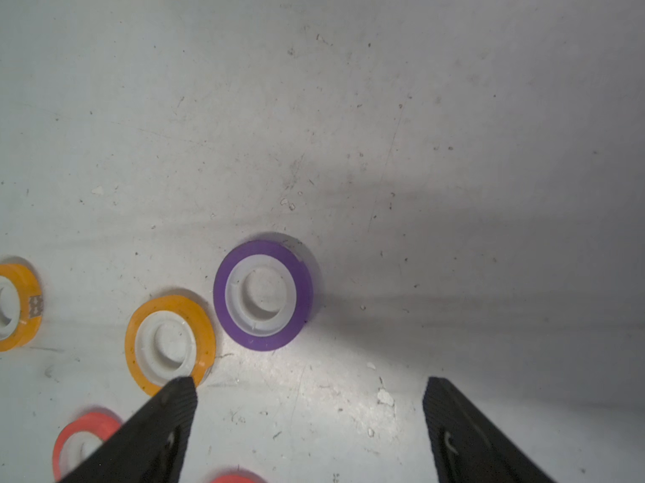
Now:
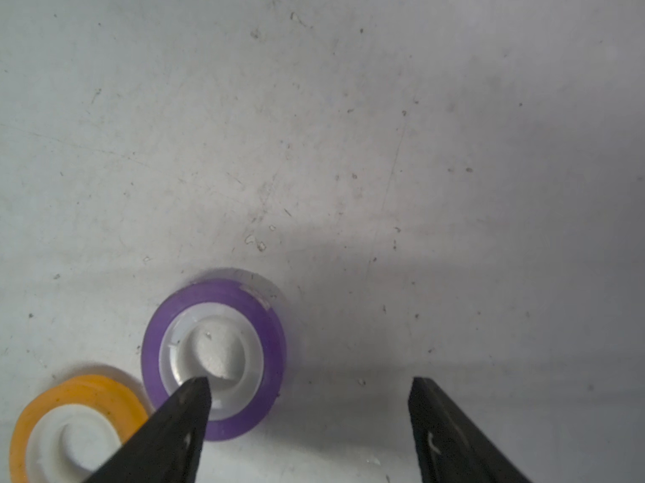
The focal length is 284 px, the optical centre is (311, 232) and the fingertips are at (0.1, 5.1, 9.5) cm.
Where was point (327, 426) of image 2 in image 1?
[337, 338]
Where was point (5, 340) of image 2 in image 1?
[120, 269]
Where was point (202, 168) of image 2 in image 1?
[252, 150]
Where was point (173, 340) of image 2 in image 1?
[234, 280]
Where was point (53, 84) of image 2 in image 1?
[152, 94]
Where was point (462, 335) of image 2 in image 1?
[441, 275]
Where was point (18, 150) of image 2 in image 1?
[130, 140]
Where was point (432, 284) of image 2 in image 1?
[418, 235]
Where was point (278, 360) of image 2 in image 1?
[307, 298]
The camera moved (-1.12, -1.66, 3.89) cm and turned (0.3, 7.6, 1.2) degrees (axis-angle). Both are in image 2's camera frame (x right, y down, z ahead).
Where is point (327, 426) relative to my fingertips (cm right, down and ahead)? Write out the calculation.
Match in image 1: (337, 338)
Lens distortion: small
With the camera's turn undone = (337, 338) rotated by (-0.3, -7.6, -1.2) degrees = (301, 339)
Shift in y = 339 - 426 = -87 px
Pixels from centre = 339 - 232 = 107 px
Depth = (focal length × move down - pixels from centre × move ahead) / shift = (284 × (-1.66) - 107 × 3.89) / (-87) = (-471.44 - 416.23) / (-87) = -887.67 / (-87) = 10.2 cm
Right of the camera ≈ 0.6 cm
Down from the camera ≈ 6.5 cm
From the fingertips = (right, down, depth) - fingertips = (0.6, 6.5, 10.2) - (0.1, 5.1, 9.5) = (0.5, 1.4, 0.7) cm
Would the fingertips close on that exact spot? maybe
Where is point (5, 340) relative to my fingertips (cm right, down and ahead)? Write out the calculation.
Match in image 1: (120, 269)
Lens distortion: small
With the camera's turn undone = (120, 269) rotated by (-0.3, -7.6, -1.2) degrees = (60, 279)
Shift in y = 279 - 340 = -61 px
Pixels from centre = 279 - 232 = 47 px
Depth = (focal length × move down - pixels from centre × move ahead) / shift = (284 × (-1.66) - 47 × 3.89) / (-61) = (-471.44 - 182.83) / (-61) = -654.27 / (-61) = 10.7 cm
Right of the camera ≈ -11.6 cm
Down from the camera ≈ 3.8 cm
From the fingertips = (right, down, depth) - fingertips = (-11.6, 3.8, 10.7) - (0.1, 5.1, 9.5) = (-11.7, -1.3, 1.2) cm
Would the fingertips close on that exact spot? no
